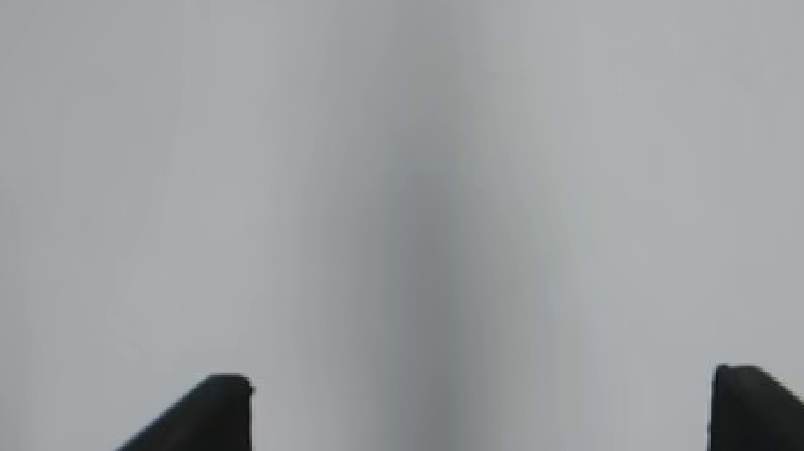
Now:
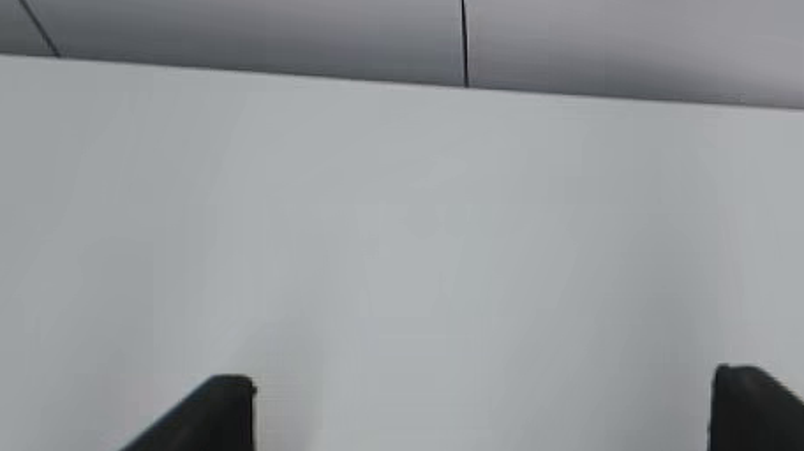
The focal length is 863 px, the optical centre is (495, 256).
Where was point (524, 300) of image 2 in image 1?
[328, 270]
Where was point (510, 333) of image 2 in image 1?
[312, 324]
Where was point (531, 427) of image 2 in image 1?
out of view
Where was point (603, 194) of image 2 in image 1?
[430, 96]
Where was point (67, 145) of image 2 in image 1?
out of view
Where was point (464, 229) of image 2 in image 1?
[226, 165]
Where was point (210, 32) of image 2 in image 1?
out of view
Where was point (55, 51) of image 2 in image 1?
out of view
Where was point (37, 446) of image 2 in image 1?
out of view
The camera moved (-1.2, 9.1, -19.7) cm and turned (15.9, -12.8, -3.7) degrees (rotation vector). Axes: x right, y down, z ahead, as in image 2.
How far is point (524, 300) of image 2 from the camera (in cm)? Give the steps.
Match in image 1: (328, 270)
Lens distortion: small
With the camera's turn undone = (328, 270) rotated by (-15.9, 12.8, 3.7) degrees = (513, 510)
Parallax in y = 510 − 300 = 210 px
Pixels from centre = 510 − 256 = 254 px
Depth = (focal length × move down − pixels from centre × move ahead) / parallax = (863 × 9.1 − 254 × (-19.7)) / 210 = (7853.3 − (-5003.8)) / 210 = 12857.1 / 210 = 61.2 cm
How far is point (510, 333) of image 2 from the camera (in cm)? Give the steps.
Match in image 1: (312, 324)
Lens distortion: small
With the camera's turn undone = (312, 324) rotated by (-15.9, 12.8, 3.7) degrees = (491, 567)
Parallax in y = 567 − 333 = 234 px
Pixels from centre = 567 − 256 = 311 px
Depth = (focal length × move down − pixels from centre × move ahead) / parallax = (863 × 9.1 − 311 × (-19.7)) / 234 = (7853.3 − (-6126.7)) / 234 = 13980 / 234 = 59.7 cm
